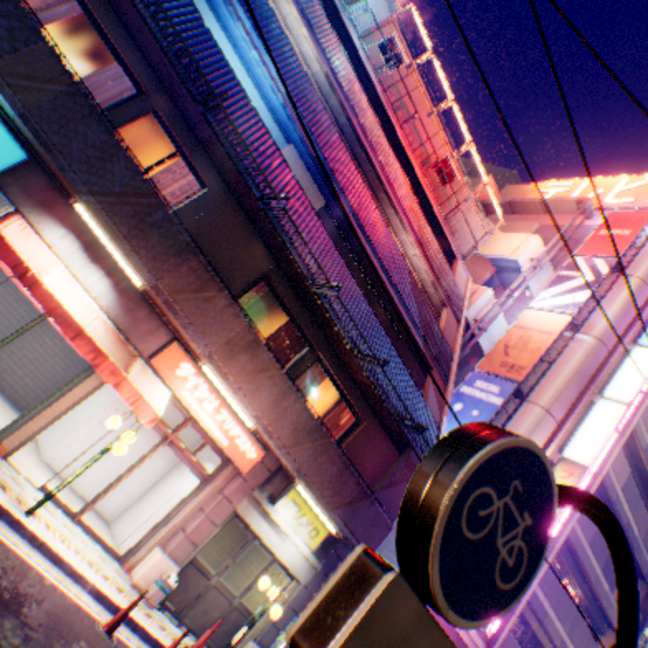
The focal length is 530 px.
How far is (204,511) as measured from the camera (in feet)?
47.8

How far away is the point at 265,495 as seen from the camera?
15.4 meters

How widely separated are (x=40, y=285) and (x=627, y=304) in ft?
77.3

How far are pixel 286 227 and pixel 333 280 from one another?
215 centimetres

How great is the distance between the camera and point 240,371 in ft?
43.4

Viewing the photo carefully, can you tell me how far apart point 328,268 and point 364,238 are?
2.90 meters

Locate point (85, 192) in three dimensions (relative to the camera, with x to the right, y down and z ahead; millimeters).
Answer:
(-4640, -2671, 10963)

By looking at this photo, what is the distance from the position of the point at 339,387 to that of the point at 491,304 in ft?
39.8

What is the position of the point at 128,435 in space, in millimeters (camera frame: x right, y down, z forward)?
(-3958, 2212, 12074)

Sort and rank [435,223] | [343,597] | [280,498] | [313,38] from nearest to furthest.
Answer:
[343,597], [280,498], [313,38], [435,223]

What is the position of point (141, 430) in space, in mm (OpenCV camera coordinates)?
(-5155, 2954, 16813)

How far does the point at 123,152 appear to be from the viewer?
11119 millimetres

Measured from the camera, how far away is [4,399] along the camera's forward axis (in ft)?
56.7

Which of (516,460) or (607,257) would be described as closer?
(516,460)

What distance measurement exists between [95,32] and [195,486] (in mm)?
11302

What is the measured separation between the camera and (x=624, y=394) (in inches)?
859

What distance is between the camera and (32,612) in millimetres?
8945

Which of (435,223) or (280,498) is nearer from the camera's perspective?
(280,498)

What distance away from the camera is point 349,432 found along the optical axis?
1699 centimetres

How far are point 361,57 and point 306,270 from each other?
1146cm

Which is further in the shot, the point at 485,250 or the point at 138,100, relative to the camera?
the point at 485,250

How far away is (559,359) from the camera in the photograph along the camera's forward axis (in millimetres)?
22995

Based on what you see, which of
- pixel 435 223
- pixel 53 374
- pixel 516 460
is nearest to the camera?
pixel 516 460
